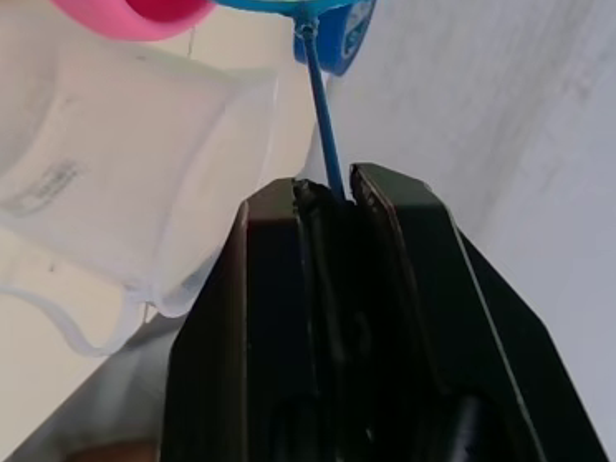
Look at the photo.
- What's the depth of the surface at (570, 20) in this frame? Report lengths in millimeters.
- Its depth is about 735 mm.
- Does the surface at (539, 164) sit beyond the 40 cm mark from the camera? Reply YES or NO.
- YES
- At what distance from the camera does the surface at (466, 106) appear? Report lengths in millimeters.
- The depth is 817 mm.
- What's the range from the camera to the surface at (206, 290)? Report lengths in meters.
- Somewhere near 0.069 m.
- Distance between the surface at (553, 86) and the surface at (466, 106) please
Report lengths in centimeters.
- The distance is about 10.5 cm.
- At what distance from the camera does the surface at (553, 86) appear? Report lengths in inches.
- 30.4 in.
